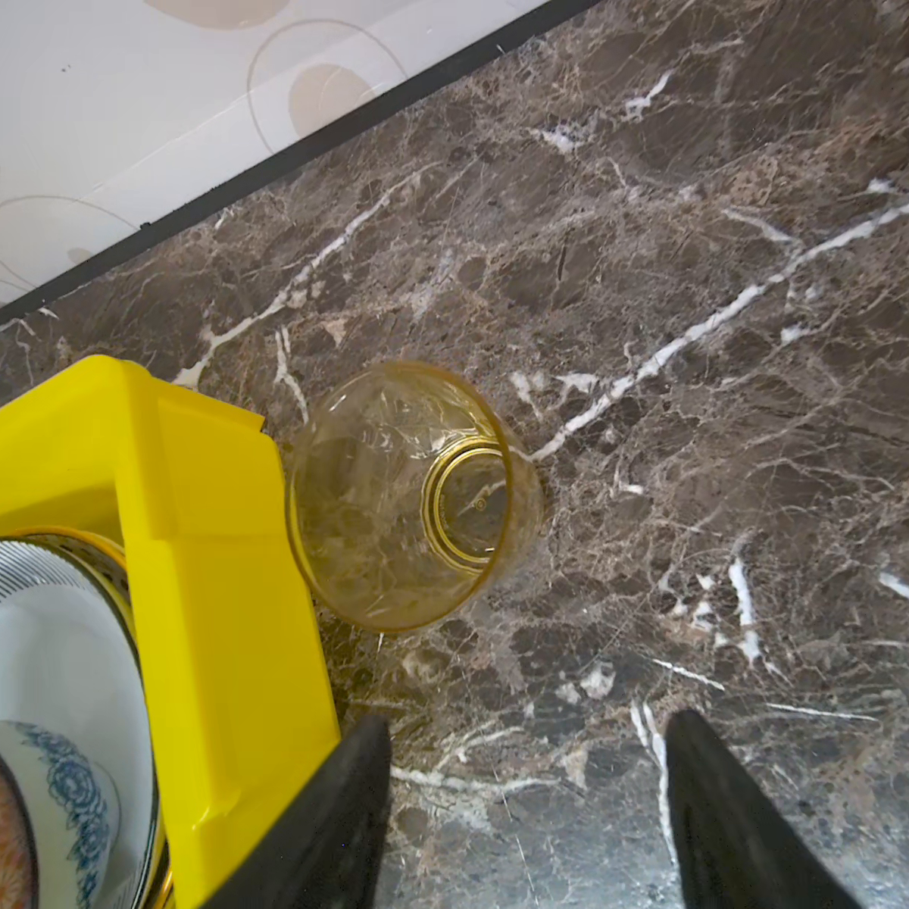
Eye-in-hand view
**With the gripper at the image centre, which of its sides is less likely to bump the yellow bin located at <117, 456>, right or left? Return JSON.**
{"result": "right"}

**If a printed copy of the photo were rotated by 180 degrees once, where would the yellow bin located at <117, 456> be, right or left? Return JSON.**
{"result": "right"}

